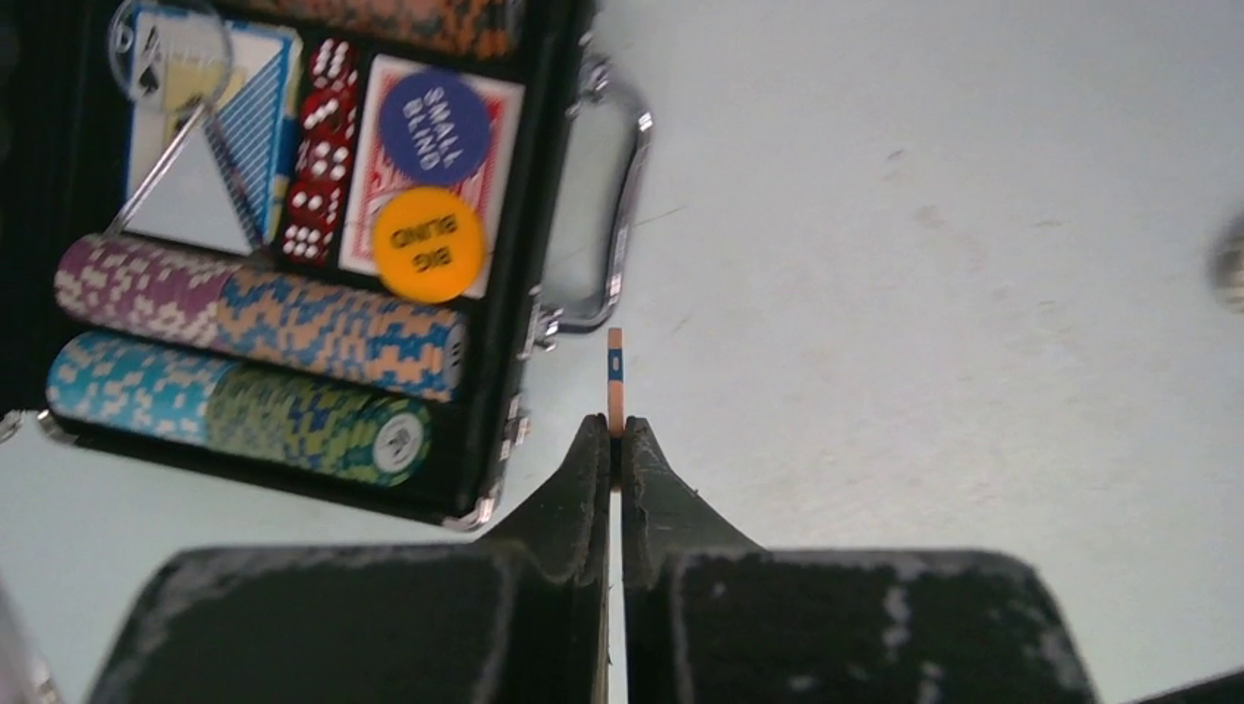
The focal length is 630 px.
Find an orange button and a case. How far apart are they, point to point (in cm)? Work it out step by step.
Orange button: at (429, 231), depth ≈ 26.7 cm
Case: at (66, 101), depth ≈ 25.6 cm
Offset across the image ≈ 15.3 cm
Depth offset = 26.7 - 25.6 = 1.1 cm
Total distance = sqrt(offset across the image^2 + depth offset^2) = sqrt(15.3^2 + 1.1^2) = 15.3 cm
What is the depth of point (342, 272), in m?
0.275
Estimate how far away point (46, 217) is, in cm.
26.1
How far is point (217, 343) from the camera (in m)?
0.263
